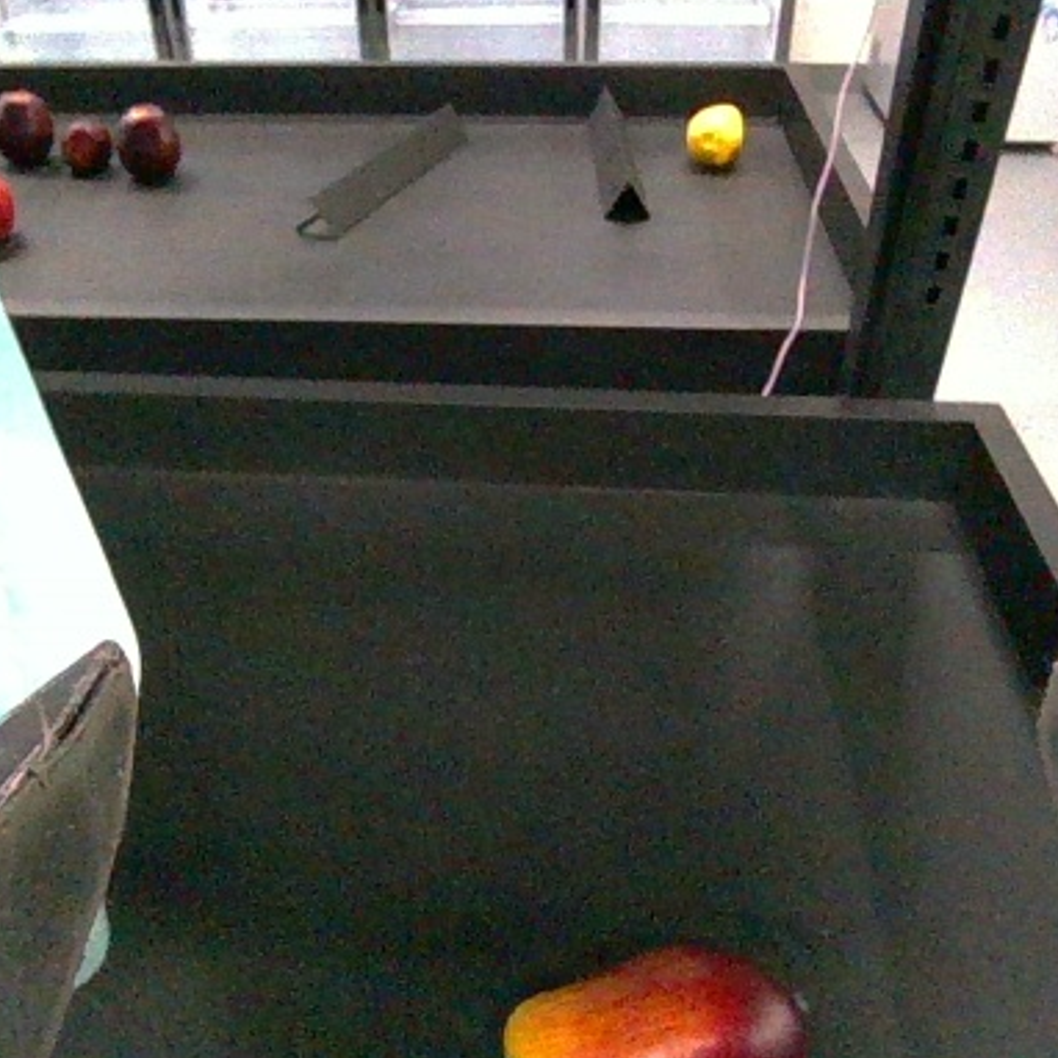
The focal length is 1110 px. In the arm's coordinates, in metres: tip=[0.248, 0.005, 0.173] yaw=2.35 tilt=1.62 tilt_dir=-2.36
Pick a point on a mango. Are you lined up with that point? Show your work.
Mango: at (657, 1026)
Where the gripper would land if it went straight down: below the picture
Gap right in the picture: about 0.050 m
Gap up in the picture: about 0.204 m
Picture right, in the arm's axes = (cos(yaw), sin(yaw)) = (cos(2.35), sin(2.35)) = (-0.703, 0.711)
Picture up, in the arm's axes = (-sin(yaw), cos(yaw)) = (-0.711, -0.703)
Move = gap right * picture right + gap up * picture up = 0.050 * (-0.703, 0.711) + 0.204 * (-0.711, -0.703) = (-0.180, -0.108) m
Target = tip + move = (0.248, 0.005) + (-0.180, -0.108) = (0.068, -0.103) m
Length of the move = sqrt((-0.180)^2 + (-0.108)^2) = 0.210 m
Lined up (within 0.02 m)? 0.210 >= 0.02, so no
